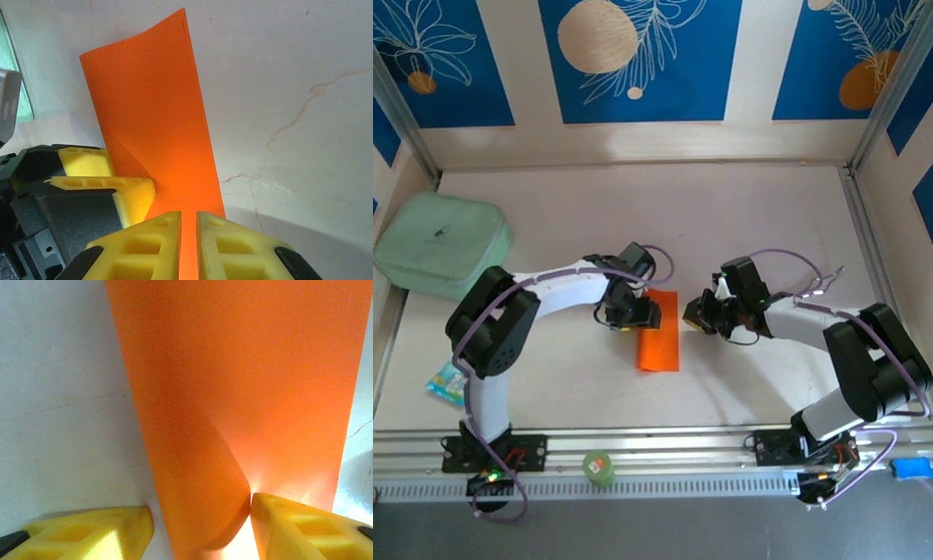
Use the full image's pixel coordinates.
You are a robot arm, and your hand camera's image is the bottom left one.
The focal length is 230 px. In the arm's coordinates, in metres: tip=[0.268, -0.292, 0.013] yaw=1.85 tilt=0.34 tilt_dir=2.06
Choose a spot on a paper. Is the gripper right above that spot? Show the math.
Paper: pixel (245, 385)
Where the gripper would land: (190, 505)
Gap right in the image ~ 0.017 m
Gap up in the image ~ 0.049 m
Image right, in the arm's axes = (cos(yaw), sin(yaw)) = (cos(1.85), sin(1.85)) = (-0.276, 0.961)
Image up, in the arm's axes = (-sin(yaw), cos(yaw)) = (-0.961, -0.276)
Move = gap right * image right + gap up * image up = 0.017 * (-0.276, 0.961) + 0.049 * (-0.961, -0.276) = (-0.052, 0.003) m
Target = tip + move = (0.268, -0.292) + (-0.052, 0.003) = (0.216, -0.289) m
Length of the move = sqrt((-0.052)**2 + 0.003**2) = 0.052 m
Lined up (within 0.02 m)? 0.052 >= 0.02, so no
